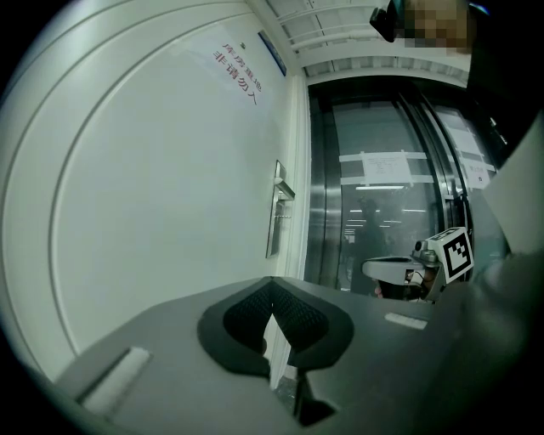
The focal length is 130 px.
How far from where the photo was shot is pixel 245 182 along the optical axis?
291 millimetres

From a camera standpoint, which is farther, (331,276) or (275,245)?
(331,276)

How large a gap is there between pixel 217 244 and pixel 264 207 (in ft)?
0.601

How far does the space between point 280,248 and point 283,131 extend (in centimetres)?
46.6

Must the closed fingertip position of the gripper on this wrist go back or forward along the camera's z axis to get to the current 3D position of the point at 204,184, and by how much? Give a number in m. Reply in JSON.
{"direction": "forward", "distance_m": 0.090}

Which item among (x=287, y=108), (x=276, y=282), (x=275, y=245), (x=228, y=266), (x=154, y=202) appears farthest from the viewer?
(x=287, y=108)

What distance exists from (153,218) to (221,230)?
0.401 feet

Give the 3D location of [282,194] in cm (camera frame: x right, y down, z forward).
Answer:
(3.7, -7.4, 42.2)

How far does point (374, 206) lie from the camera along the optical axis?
666 millimetres

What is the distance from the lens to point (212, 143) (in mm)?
203

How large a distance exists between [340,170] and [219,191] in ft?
2.790

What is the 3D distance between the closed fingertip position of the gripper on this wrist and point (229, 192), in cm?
19.9

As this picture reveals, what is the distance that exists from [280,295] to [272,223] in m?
0.314

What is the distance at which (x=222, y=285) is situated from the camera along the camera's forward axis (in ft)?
0.776

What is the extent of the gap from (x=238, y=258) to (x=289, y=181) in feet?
1.135

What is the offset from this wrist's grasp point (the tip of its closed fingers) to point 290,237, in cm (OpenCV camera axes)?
(6.1, 2.2, 35.5)

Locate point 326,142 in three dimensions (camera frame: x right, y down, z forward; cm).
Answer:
(42.1, -57.3, 85.2)

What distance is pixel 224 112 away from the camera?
0.214 metres

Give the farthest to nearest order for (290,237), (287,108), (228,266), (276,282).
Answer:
(287,108), (290,237), (228,266), (276,282)

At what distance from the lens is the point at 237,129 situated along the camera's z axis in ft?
0.833

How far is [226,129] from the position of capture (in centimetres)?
22.7

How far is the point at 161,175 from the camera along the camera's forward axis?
138 mm

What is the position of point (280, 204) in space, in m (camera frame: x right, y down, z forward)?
(0.029, -0.043, 0.431)

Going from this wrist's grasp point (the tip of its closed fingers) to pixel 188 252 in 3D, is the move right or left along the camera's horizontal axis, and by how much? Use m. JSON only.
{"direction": "left", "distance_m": 0.140}

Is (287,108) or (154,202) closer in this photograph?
(154,202)

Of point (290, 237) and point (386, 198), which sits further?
point (386, 198)

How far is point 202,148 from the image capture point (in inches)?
7.40
